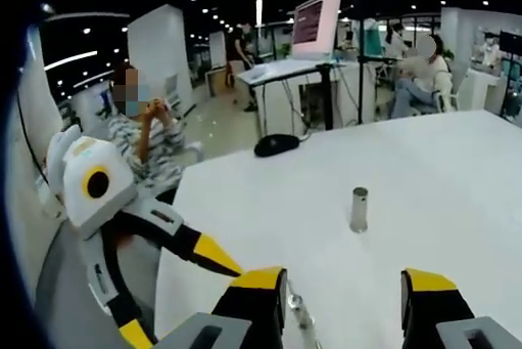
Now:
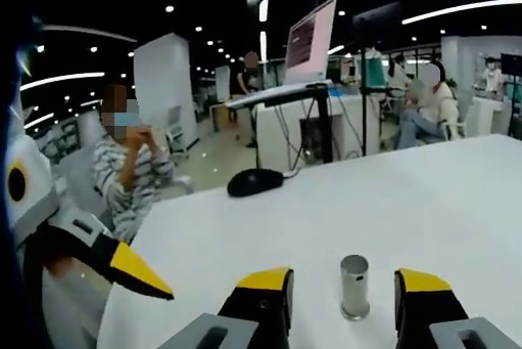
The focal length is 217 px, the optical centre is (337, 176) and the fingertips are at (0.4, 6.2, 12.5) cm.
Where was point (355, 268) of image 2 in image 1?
[362, 194]
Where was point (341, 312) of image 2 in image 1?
[350, 228]
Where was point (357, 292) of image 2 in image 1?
[361, 209]
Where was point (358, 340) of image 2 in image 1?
[361, 244]
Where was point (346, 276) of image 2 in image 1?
[355, 199]
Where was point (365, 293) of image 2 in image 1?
[365, 213]
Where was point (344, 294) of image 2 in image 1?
[353, 214]
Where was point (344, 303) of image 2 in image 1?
[352, 221]
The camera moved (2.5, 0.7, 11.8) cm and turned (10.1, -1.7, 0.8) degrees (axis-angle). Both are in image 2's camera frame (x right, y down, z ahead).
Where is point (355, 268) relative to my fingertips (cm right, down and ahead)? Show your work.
In image 1: (362, 194)
Lens distortion: too large to triangulate
Depth by eye: about 13.4 cm
Right of the camera: about 1.2 cm
Down from the camera: about 6.1 cm
From the fingertips = (right, down, depth) - fingertips = (1.2, 6.1, 13.4) - (0.4, 6.2, 12.5) = (0.8, -0.1, 0.9) cm
Between the fingers? maybe
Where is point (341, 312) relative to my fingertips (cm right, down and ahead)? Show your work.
In image 1: (350, 228)
Lens distortion: too large to triangulate
Depth by eye: about 16.2 cm
Right of the camera: about 0.4 cm
Down from the camera: about 11.8 cm
From the fingertips = (right, down, depth) - fingertips = (0.4, 11.8, 16.2) - (0.4, 6.2, 12.5) = (0.0, 5.6, 3.7) cm
Between the fingers? no
